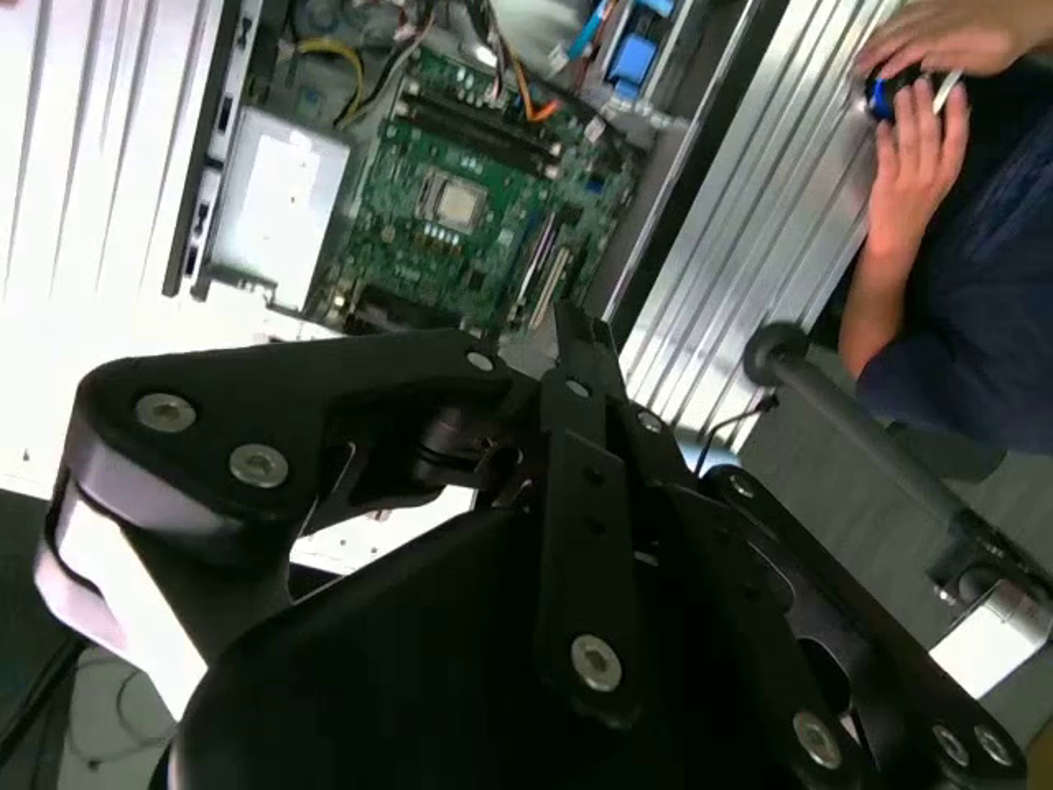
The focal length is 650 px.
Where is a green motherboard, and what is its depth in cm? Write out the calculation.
Pixel: (484, 218)
Opposite edges: (363, 177), (588, 281)
Size in the image = sqrt((588 - 363)^2 + (281 - 177)^2) = 248 px
Actual size ≈ 24.8 cm
Depth = focal length * actual size / size in the image = 650 * 24.8 / 248 = 65.0 cm
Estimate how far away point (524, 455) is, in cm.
11.0
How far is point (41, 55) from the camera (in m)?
0.57
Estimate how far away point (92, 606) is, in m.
0.08
